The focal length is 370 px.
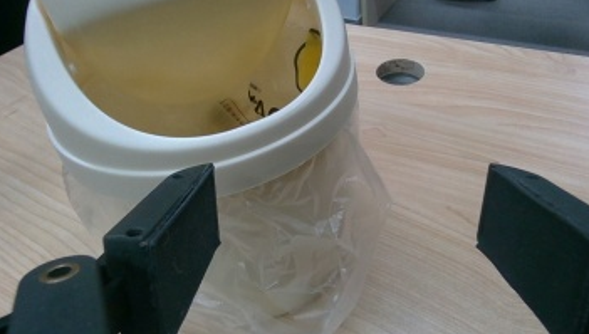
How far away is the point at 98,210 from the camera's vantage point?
5.94 inches

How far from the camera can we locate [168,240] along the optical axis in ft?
0.233

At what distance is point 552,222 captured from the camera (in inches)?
2.75

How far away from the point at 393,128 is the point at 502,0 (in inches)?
67.00

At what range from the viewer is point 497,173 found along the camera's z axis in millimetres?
86

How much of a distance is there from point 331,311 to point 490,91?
0.840ft

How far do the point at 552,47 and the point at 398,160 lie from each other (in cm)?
142.4

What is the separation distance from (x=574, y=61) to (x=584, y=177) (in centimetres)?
15.8

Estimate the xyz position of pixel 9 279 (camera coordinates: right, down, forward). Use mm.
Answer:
(-203, 80, 273)

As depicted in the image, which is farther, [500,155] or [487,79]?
[487,79]

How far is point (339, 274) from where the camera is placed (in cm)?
18.2

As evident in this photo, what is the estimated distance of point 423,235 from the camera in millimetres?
240

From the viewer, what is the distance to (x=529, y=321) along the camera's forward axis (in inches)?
7.61

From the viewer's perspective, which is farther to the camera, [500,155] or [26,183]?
[26,183]

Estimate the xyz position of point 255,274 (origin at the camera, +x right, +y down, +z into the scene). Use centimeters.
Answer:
(-1.6, 4.6, 16.0)

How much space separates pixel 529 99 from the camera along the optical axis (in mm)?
314

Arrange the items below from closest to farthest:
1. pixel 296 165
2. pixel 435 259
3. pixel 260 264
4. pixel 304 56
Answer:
1. pixel 296 165
2. pixel 260 264
3. pixel 304 56
4. pixel 435 259

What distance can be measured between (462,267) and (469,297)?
0.019 m

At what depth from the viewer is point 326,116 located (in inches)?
5.27

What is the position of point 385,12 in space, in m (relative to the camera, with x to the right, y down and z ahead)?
(0.427, -0.725, 1.673)

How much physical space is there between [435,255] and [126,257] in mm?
206

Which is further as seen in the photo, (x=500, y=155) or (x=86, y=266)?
(x=500, y=155)

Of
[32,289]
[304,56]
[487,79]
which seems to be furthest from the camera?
[487,79]
